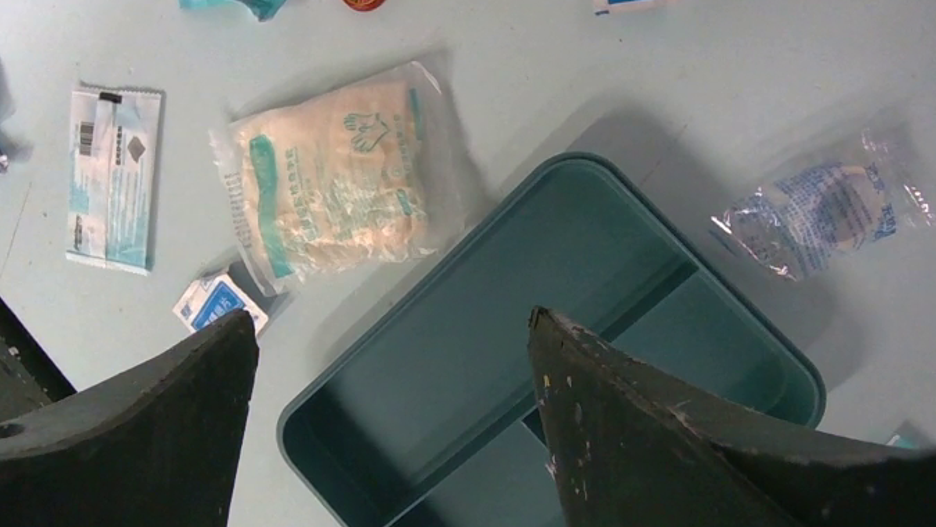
Robot, is the dark teal tray located at column 411, row 434 under 10 in from your finger tips? (Y/N)
Y
Robot, is the packet located at column 113, row 115 under 7.6 in from your finger tips? (Y/N)
N
